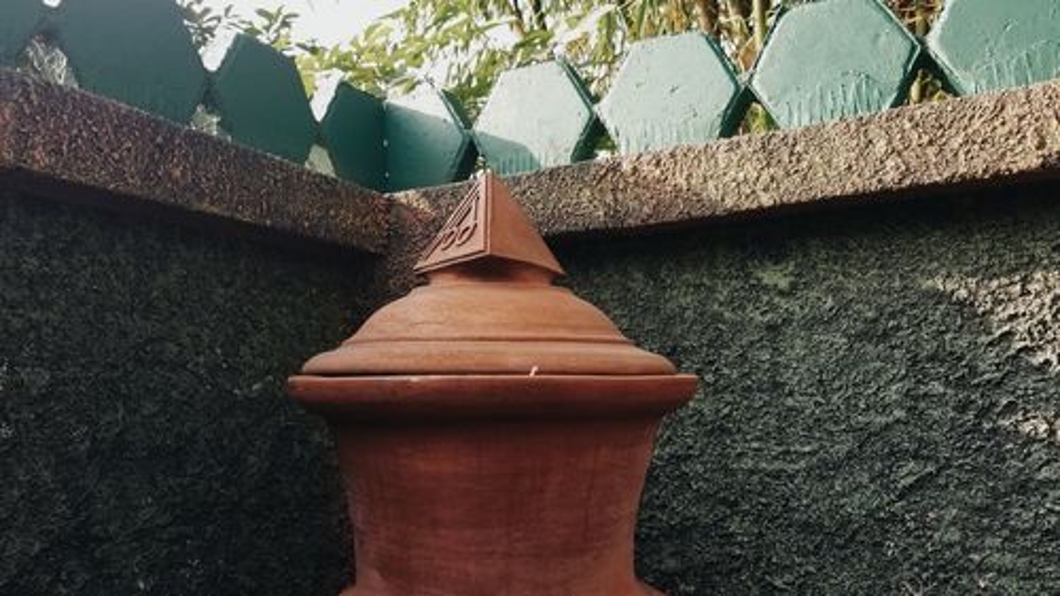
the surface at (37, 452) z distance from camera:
100.2 centimetres
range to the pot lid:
95.7 centimetres
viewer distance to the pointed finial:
100.5 centimetres
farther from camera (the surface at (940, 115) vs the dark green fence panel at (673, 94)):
the dark green fence panel at (673, 94)
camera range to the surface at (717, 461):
125.7 centimetres
